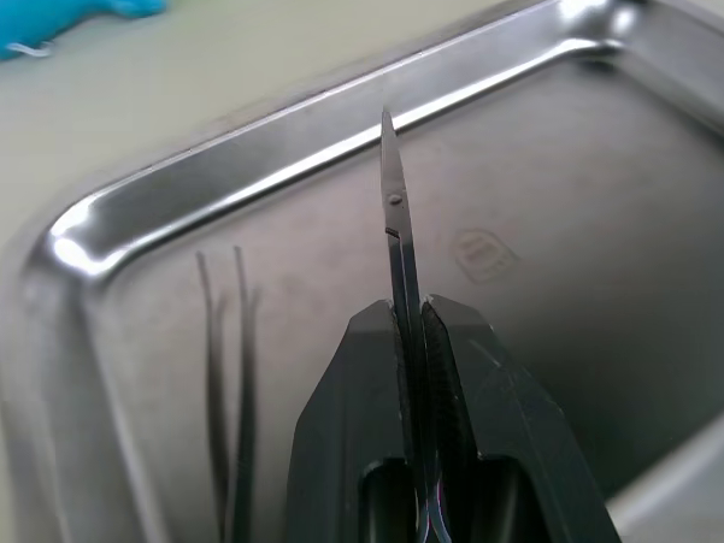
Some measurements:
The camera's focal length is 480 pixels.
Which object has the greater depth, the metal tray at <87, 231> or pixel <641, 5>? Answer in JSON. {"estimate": "pixel <641, 5>"}
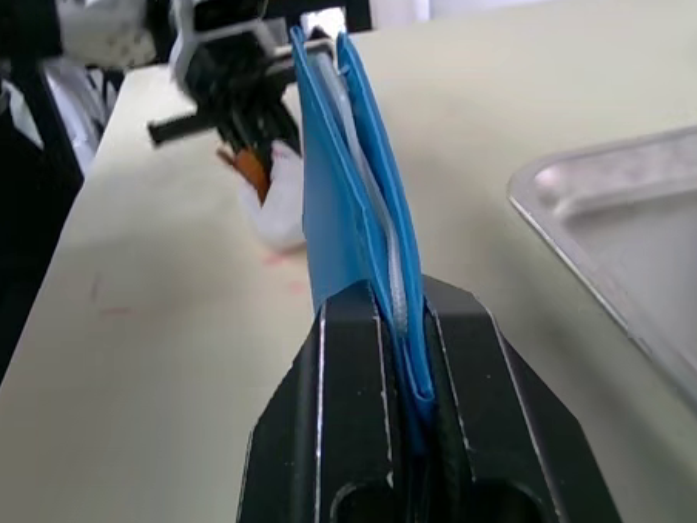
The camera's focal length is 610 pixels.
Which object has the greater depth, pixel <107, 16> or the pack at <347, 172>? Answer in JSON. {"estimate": "pixel <107, 16>"}
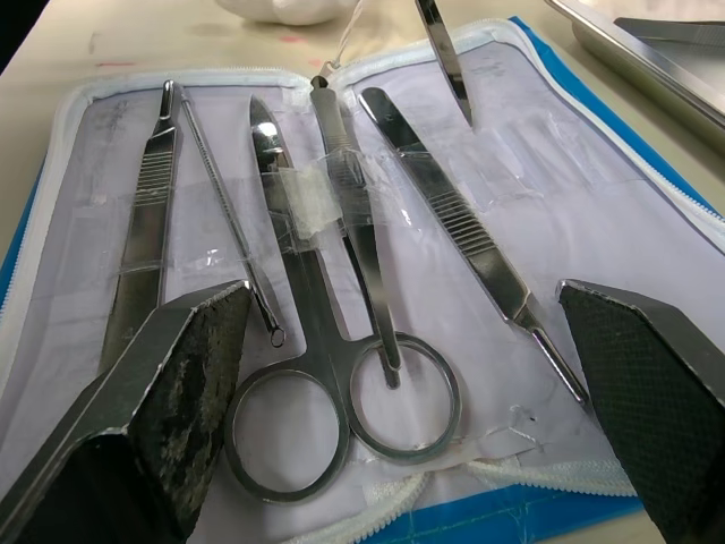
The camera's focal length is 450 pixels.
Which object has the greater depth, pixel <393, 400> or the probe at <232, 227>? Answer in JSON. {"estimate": "probe at <232, 227>"}
